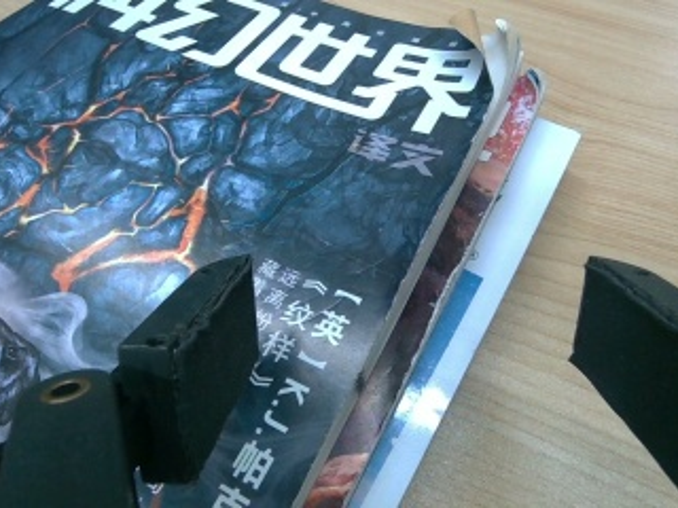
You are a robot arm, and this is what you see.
Prompt: Where along the depth axis is the surface at 151,394, counting from the camera? Round it. Tell me briefly.
Response: 6 cm, roughly.

Prompt: I'd like to know which is nearer the camera: the surface at 143,426 or the surface at 217,240. Tell me briefly.
Response: The surface at 143,426.

Prompt: Check whether the distance from the camera to the surface at 467,274 exceeds 30 cm.
Response: No

Prompt: Range to the surface at 503,255? Round it. Tell me briefly.
Response: 14 cm from the camera.

Prompt: Between the surface at 467,274 and the surface at 143,426, how far is it? Round it. Tell me briefly.
Response: Estimated: 10 cm.

Prompt: The surface at 329,236 — depth? Round it. Answer in a sentence.
Response: It's 12 cm away.

